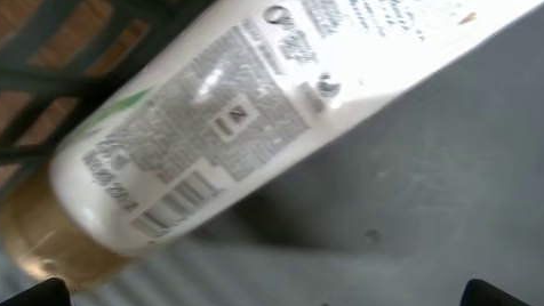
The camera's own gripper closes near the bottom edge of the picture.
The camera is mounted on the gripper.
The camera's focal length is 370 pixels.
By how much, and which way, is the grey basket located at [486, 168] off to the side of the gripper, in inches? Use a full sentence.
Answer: Compared with the fingertips, the grey basket located at [486, 168] sits off to the side by 3.6 in to the right.
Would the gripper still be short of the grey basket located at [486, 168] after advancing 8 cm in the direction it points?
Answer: No
